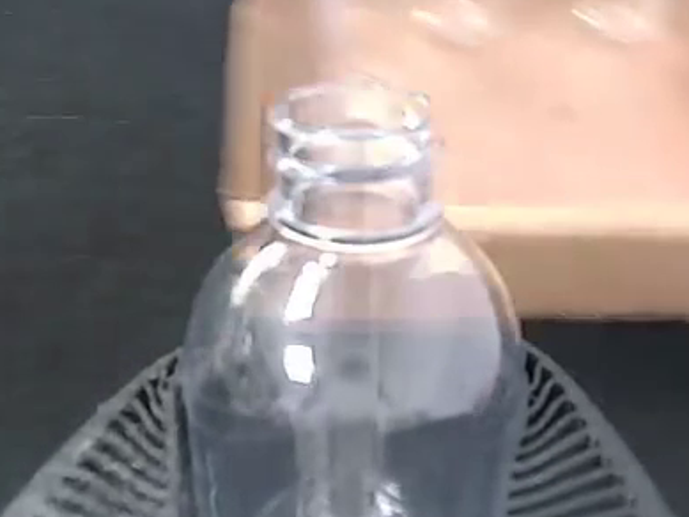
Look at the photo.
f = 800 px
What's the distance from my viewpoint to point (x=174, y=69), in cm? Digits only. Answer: 27.3
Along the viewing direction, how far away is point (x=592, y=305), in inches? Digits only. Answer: 9.0
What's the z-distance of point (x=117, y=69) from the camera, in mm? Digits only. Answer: 274
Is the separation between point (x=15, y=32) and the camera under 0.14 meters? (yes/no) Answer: No
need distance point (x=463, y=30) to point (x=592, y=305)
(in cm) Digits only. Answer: 10.7
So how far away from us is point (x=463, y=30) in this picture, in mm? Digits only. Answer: 274
